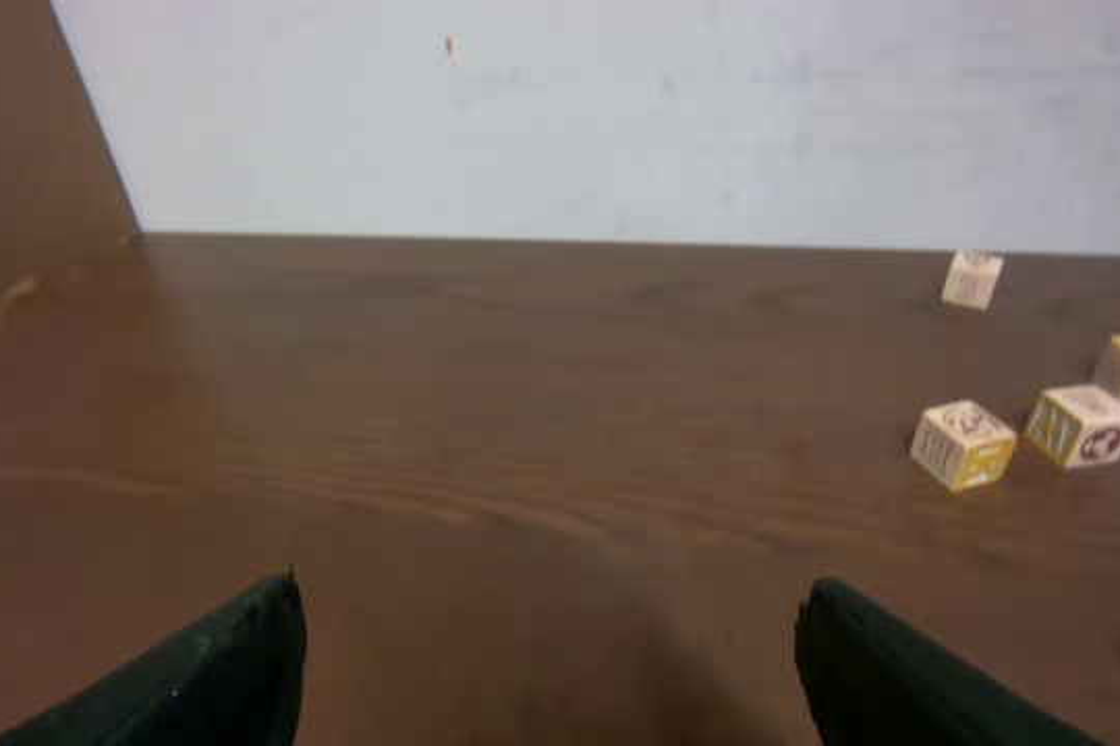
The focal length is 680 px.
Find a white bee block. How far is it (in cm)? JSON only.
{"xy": [965, 444], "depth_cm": 31.6}
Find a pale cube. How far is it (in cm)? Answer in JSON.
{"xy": [1079, 423], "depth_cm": 32.7}
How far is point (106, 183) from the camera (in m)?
0.630
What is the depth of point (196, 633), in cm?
7.3
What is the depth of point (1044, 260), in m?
0.538
